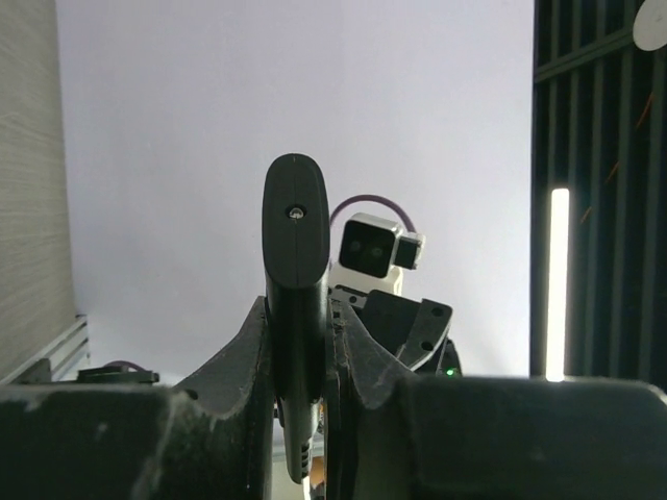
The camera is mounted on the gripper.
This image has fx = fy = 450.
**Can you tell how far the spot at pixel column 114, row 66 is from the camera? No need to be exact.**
The camera is 76 centimetres from the spot at pixel column 114, row 66.

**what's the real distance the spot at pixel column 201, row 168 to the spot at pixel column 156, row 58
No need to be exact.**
~20 centimetres

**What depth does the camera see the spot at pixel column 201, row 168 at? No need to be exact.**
Approximately 82 centimetres.

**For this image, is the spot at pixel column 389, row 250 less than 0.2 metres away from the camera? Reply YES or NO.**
NO.

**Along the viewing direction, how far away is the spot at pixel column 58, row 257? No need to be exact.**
Roughly 68 centimetres from the viewpoint.

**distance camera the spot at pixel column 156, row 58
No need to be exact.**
Estimated at 78 centimetres.

